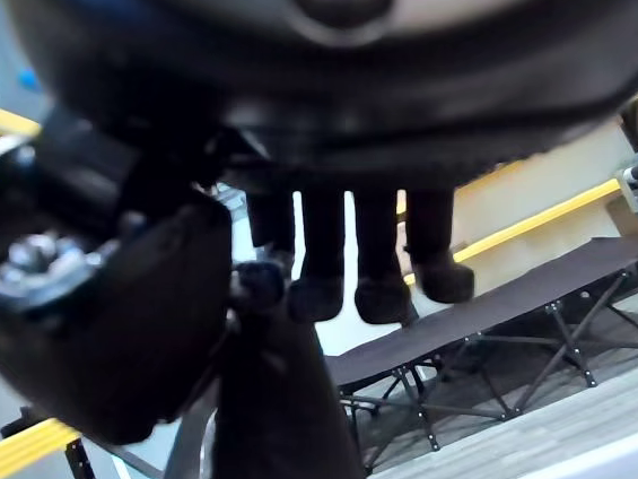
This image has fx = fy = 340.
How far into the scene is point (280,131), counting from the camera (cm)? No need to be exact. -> 5 cm
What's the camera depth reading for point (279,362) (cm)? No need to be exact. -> 8 cm
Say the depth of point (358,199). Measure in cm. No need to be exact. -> 9 cm
